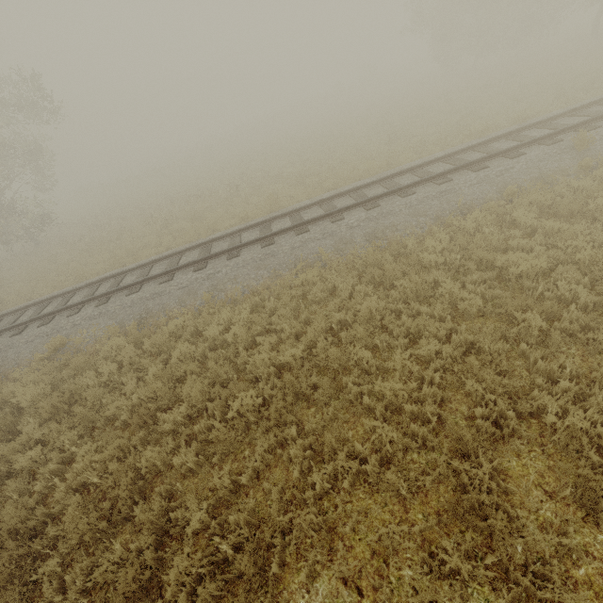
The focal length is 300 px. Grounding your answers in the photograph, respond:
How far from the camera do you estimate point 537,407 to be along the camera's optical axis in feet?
13.7

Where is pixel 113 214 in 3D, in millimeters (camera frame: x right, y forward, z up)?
(-15937, 25562, 7389)

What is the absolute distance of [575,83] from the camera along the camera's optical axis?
15.5 metres

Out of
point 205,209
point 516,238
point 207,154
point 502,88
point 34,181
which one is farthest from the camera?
point 207,154

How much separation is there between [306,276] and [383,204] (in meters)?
4.09

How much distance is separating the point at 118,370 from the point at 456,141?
1629 cm

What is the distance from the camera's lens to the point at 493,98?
17.9m

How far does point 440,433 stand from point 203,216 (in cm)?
1547

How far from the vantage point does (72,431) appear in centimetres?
621

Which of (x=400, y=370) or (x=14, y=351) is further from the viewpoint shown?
(x=14, y=351)

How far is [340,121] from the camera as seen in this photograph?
95.9 ft

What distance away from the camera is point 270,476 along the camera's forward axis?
460 cm

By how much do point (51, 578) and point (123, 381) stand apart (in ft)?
12.1

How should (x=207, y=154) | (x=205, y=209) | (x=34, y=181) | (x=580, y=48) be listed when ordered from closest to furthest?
(x=205, y=209) < (x=580, y=48) < (x=34, y=181) < (x=207, y=154)

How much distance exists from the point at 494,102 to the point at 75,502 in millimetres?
24298

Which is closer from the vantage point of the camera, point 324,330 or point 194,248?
point 324,330

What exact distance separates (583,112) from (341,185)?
8.99m

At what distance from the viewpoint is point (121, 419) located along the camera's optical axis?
6.42m

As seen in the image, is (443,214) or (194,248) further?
(194,248)

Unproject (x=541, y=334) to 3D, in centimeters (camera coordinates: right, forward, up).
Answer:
(394, 495, -55)

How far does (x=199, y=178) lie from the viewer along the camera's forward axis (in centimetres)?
2734

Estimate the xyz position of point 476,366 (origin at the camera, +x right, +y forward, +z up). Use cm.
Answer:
(258, 445, -95)

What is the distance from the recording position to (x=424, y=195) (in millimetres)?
9602
